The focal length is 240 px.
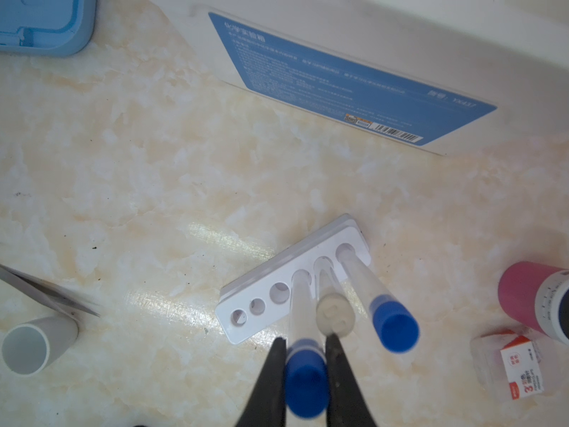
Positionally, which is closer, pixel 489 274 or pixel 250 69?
pixel 250 69

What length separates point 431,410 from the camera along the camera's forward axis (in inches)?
9.63

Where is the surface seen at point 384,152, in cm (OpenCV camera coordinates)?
(10.9, -6.2, 24.9)

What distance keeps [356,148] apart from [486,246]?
17.3 cm

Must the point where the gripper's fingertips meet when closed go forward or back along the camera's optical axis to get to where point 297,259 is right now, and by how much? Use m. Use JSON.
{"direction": "forward", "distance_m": 0.112}

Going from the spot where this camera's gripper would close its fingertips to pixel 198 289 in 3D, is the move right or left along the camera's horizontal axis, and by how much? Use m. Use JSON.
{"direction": "left", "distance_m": 0.097}

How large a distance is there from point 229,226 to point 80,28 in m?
0.234

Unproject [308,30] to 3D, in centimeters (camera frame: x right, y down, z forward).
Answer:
(1.3, -8.8, 12.3)

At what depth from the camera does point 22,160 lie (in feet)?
0.898

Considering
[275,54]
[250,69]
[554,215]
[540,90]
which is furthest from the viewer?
[554,215]

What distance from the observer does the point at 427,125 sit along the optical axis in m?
0.180

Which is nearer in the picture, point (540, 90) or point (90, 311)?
point (540, 90)

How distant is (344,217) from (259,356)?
16.5cm

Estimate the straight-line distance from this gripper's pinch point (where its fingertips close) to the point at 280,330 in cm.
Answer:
17.5

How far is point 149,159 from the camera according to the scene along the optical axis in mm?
265

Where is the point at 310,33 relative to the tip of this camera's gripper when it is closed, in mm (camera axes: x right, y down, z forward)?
(7, -139, 31)

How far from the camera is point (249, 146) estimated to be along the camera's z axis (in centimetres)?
25.8

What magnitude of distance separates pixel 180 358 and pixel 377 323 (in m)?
0.247

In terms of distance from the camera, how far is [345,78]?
15.6cm

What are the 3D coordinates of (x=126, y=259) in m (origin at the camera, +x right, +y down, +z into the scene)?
(-0.165, 0.046, 0.266)

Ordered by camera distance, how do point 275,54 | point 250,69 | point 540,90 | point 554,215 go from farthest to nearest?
point 554,215, point 250,69, point 275,54, point 540,90

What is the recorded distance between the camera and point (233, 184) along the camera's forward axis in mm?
259

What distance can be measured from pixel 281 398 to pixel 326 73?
167 millimetres

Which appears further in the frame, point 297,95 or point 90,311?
point 90,311

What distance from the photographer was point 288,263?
0.678 feet

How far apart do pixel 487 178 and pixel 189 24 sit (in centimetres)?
30.4

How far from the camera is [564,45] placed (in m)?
0.076
